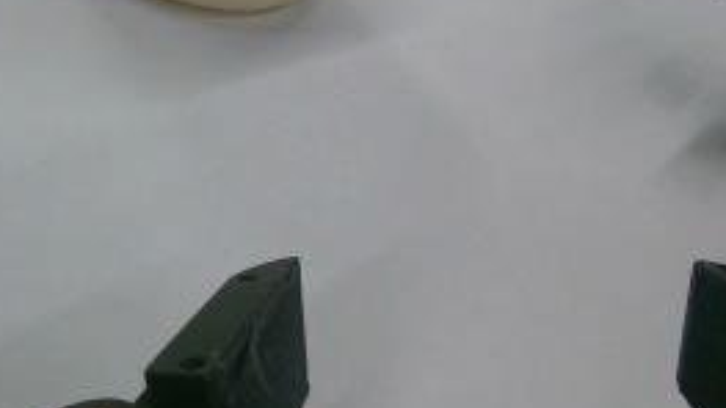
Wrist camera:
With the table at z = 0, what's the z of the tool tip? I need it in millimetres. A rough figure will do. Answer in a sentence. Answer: To bring its tips level with the table, the hand must descend 67 millimeters.
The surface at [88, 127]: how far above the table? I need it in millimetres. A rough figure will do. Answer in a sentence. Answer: Measured up from the table, the surface at [88, 127] is at 0 millimeters.
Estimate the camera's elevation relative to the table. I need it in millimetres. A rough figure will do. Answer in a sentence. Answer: The camera is 150 millimeters above the table.
